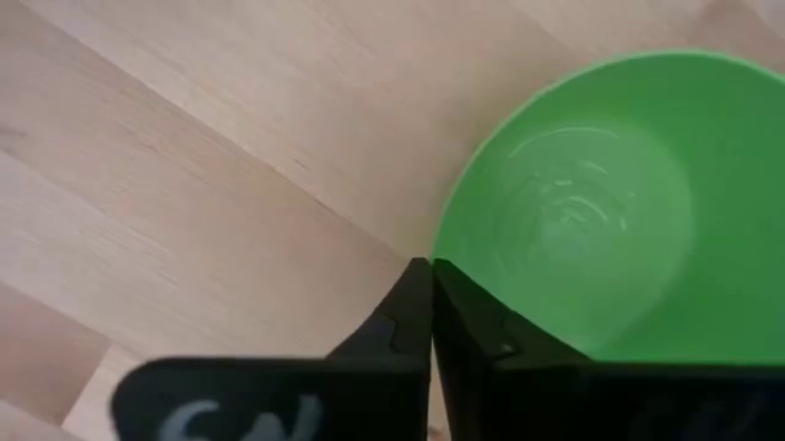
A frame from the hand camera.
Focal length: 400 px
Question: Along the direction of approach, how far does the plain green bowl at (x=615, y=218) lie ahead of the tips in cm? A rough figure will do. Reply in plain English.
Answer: About 4 centimetres along the axis.

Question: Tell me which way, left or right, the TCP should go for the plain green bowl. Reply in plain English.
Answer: Looks like right.

